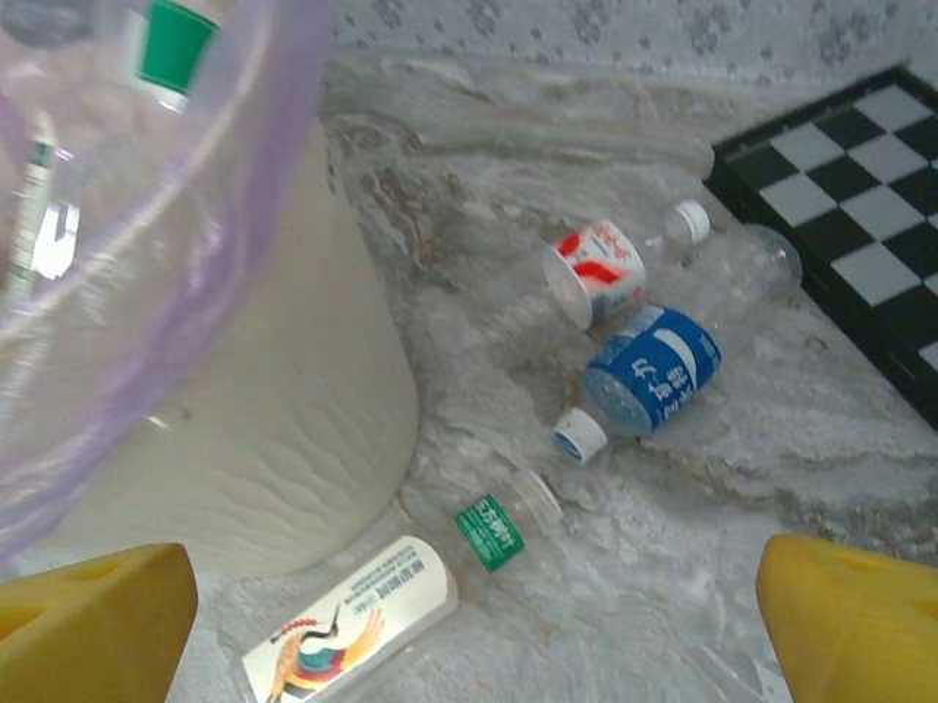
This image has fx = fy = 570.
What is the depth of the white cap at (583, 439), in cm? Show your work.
Real size ≈ 3.1 cm
Endpoints: (561, 417), (596, 452)
Size in pixels = √((596 - 561)² + (452 - 417)²) = 49 px
Distance from the camera = focal length × real size / size in pixels = 570 × 3.1 / 49 = 36.1 cm
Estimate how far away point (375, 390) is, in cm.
31.9
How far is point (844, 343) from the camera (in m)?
0.410
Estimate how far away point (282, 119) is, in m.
0.167
